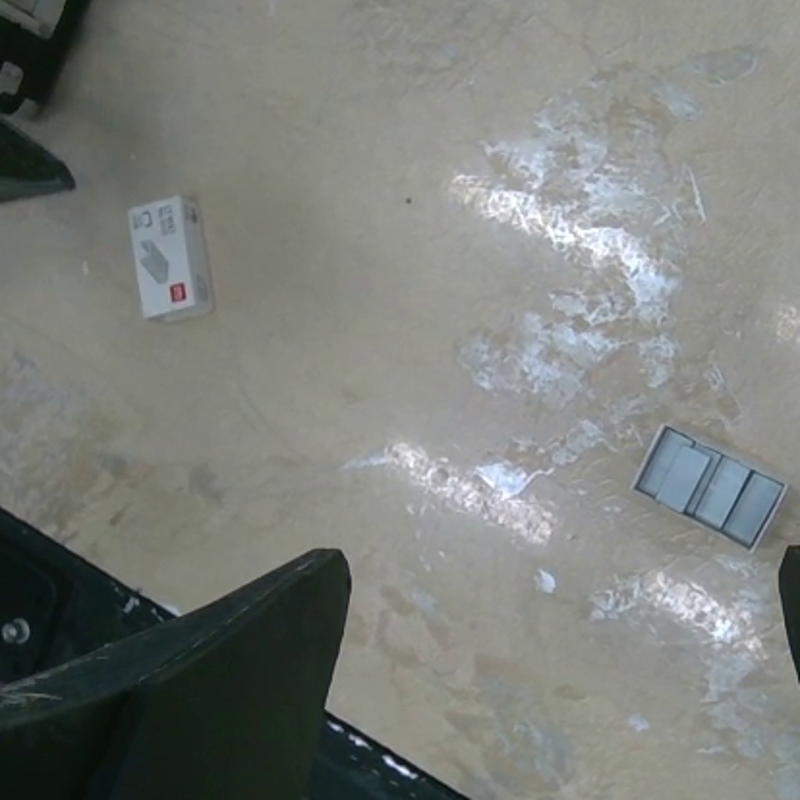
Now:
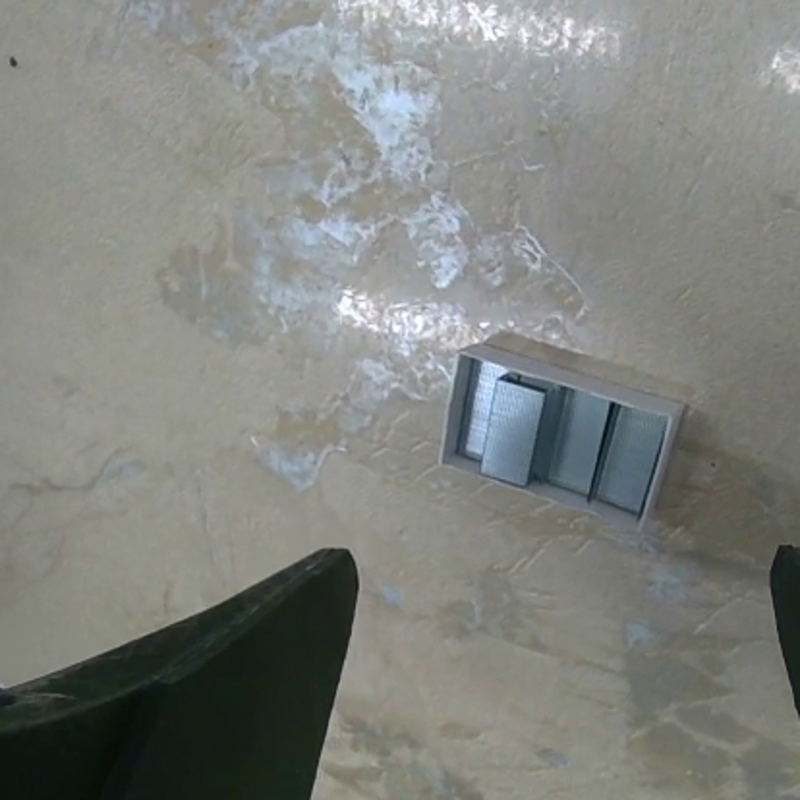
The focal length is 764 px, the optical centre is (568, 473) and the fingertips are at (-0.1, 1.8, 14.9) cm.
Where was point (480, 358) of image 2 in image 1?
[672, 429]
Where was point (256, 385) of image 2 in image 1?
[499, 422]
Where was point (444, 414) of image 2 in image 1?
[633, 463]
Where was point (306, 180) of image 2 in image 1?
[581, 308]
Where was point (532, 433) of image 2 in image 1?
[694, 483]
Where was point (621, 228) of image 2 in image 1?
[772, 377]
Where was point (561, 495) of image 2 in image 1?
[701, 526]
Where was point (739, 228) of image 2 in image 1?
out of view
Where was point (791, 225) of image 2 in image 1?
out of view
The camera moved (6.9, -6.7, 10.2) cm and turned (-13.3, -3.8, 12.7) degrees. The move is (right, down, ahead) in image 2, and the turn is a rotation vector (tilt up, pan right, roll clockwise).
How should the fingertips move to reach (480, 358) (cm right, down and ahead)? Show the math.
In image 1: (672, 429)
Lens distortion: small
Corrected for the turn = (672, 429) rotated by (13.3, 3.8, -12.7) degrees = (697, 216)
Disparity in x = 697 - 480 = 217 px
Pixels from centre = 697 - 568 = 129 px
Depth = (focal length * move right - pixels from centre * move ahead) / disparity = (764 * 6.9 - 129 * 10.2) / 217 = (5271.6 - 1315.8) / 217 = 3955.8 / 217 = 18.2 cm
Right of the camera = (x - centre x) * depth / focal length = (480 - 568) * 18.2 / 764 = -2.1 cm
Down from the camera = (y - centre y) * depth / focal length = (358 - 473) * 18.2 / 764 = -2.7 cm
From the fingertips = (right, down, depth) - fingertips = (-2.1, -2.7, 18.2) - (-0.1, 1.8, 14.9) = (-2.0, -4.5, 3.3) cm
Between the fingers? no
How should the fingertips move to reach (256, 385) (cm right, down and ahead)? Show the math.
In image 1: (499, 422)
Lens distortion: small
Corrected for the turn = (499, 422) rotated by (13.3, 3.8, -12.7) degrees = (518, 251)
Disparity in x = 518 - 256 = 262 px
Pixels from centre = 518 - 568 = -50 px
Depth = (focal length * move right - pixels from centre * move ahead) / disparity = (764 * 6.9 - (-50) * 10.2) / 262 = (5271.6 - (-510)) / 262 = 5781.6 / 262 = 22.1 cm
Right of the camera = (x - centre x) * depth / focal length = (256 - 568) * 22.1 / 764 = -9.0 cm
Down from the camera = (y - centre y) * depth / focal length = (385 - 473) * 22.1 / 764 = -2.5 cm
From the fingertips = (right, down, depth) - fingertips = (-9.0, -2.5, 22.1) - (-0.1, 1.8, 14.9) = (-8.9, -4.3, 7.2) cm
Between the fingers? no
